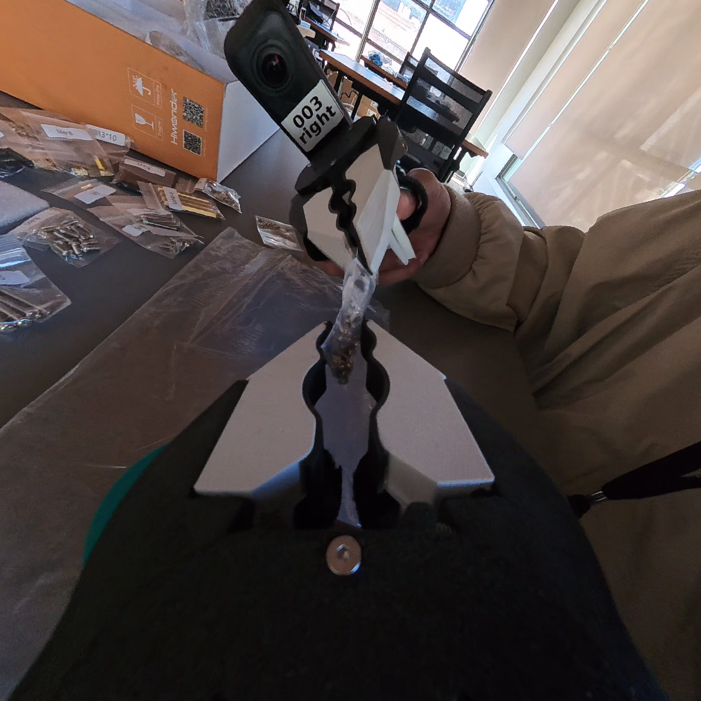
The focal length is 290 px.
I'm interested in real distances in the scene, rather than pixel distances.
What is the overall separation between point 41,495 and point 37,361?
6.6 cm

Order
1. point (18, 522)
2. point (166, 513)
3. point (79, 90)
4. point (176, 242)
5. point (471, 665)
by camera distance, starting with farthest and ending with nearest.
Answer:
1. point (79, 90)
2. point (176, 242)
3. point (18, 522)
4. point (166, 513)
5. point (471, 665)

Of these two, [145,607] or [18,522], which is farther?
[18,522]

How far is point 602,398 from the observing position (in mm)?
263

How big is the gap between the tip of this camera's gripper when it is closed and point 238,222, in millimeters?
204

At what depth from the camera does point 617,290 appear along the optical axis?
0.289m

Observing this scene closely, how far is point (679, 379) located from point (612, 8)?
5.302m

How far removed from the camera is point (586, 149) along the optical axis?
2.755 m

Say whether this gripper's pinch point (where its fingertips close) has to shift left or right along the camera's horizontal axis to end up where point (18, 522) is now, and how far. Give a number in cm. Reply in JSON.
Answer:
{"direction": "left", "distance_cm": 12.2}

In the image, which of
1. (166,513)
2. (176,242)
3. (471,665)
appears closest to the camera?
(471,665)

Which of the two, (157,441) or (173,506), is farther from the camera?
(157,441)

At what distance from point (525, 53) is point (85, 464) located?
650.8 centimetres

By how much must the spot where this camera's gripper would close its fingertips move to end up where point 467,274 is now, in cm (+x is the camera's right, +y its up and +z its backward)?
(13.0, 7.0, -17.3)

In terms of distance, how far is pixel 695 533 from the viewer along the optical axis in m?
0.175

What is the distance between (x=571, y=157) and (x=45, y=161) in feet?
13.234

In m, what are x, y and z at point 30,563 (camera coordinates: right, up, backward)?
(-0.112, -0.075, -0.103)

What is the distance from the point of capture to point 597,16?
3297mm

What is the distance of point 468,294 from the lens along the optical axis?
0.335m

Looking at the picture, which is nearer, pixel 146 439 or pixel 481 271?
pixel 146 439

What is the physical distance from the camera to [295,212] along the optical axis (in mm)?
211

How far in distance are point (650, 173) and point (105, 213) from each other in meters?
3.200

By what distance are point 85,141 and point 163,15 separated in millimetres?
297

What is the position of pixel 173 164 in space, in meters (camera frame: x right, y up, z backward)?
(-0.174, 0.183, -0.290)

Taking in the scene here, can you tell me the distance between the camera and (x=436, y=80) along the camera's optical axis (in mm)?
1662

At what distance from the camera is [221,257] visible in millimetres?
244

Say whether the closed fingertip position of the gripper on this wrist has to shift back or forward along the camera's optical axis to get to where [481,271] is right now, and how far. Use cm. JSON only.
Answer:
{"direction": "forward", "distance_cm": 17.0}

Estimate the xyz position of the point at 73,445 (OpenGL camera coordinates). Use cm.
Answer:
(-12.1, -4.2, -12.9)
